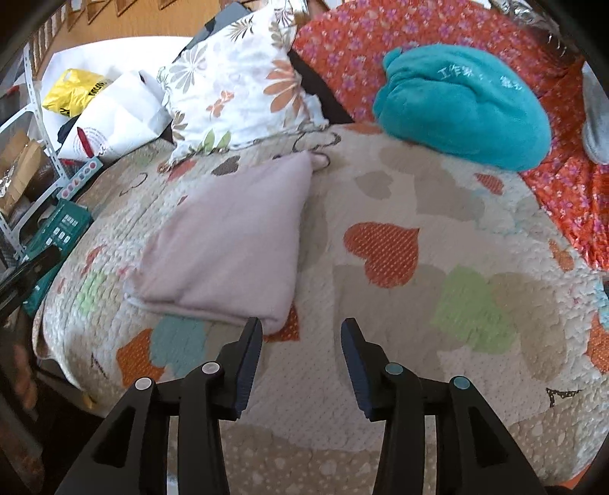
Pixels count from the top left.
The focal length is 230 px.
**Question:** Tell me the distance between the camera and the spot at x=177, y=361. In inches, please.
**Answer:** ~7.3 inches

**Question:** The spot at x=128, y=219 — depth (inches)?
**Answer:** ~15.8 inches

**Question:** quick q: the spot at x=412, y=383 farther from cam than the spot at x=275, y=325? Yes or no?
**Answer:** No

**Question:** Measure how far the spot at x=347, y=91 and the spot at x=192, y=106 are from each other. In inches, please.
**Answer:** ~15.8 inches

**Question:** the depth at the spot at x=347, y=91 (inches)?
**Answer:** ~17.9 inches

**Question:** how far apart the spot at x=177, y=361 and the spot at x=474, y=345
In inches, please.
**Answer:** ~10.4 inches

